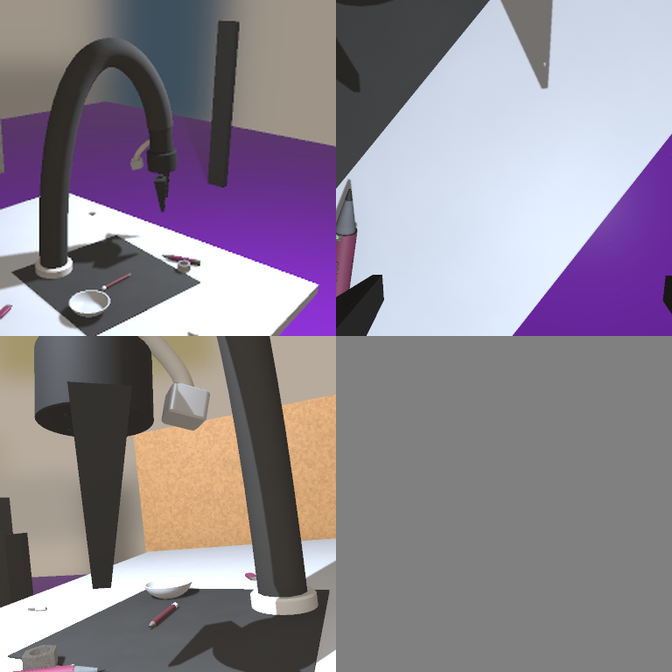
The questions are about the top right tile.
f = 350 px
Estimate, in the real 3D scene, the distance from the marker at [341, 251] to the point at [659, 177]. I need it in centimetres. 98.4
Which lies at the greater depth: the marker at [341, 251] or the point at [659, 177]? point at [659, 177]
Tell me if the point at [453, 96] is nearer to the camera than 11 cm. nope
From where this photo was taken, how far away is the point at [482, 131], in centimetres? 21.9
